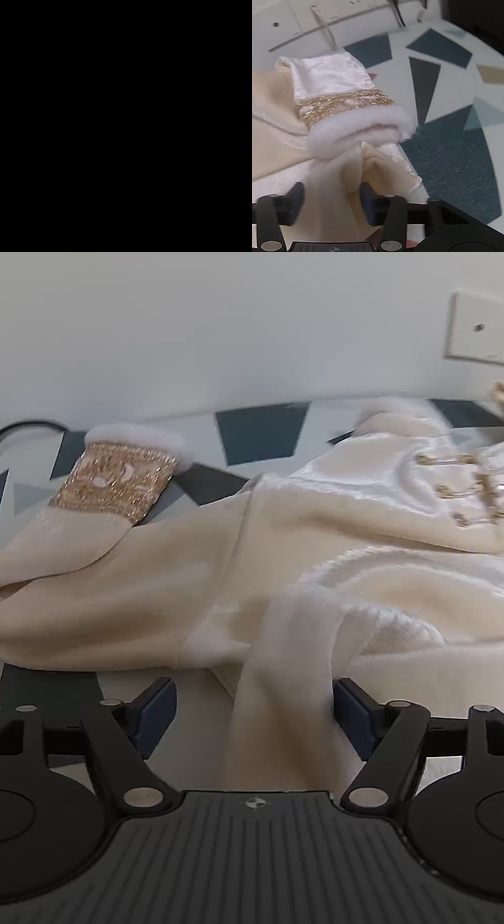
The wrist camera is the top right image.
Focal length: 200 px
Input: Find the distance between the table at (x=464, y=144) and the camera. A rough figure will do.
Output: 225 mm
Input: Compute the norm of the vector from the table at (x=464, y=144) to point (x=424, y=51). A rough figure will do.
Output: 209 mm
Input: Please determine whether point (x=397, y=5) is closer to the camera than point (x=319, y=136). (Y/N)
Output: N
Input: Work out how far point (x=418, y=167) is from the camera's viewpoint. A rough figure will do.
Output: 217 mm
Input: Point (x=487, y=201) and point (x=300, y=108): distance? A rough figure will do.
Output: 218 mm
Input: How far does the camera sit from point (x=300, y=108)? A rough figure will do.
Output: 206 mm
